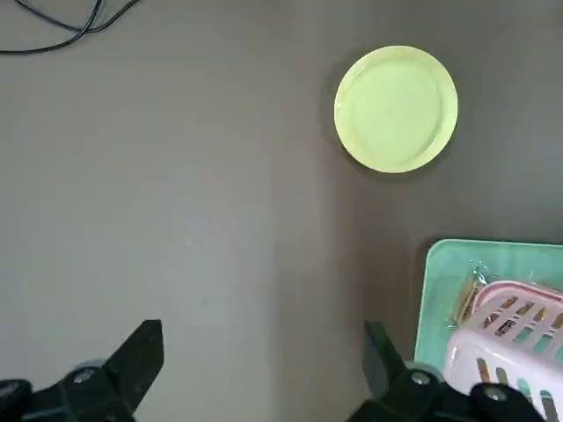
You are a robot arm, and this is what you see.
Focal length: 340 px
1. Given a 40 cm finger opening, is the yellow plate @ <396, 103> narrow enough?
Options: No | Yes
Yes
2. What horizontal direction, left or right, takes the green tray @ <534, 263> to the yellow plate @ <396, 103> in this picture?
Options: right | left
left
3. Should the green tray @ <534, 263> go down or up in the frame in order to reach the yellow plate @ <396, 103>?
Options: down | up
up
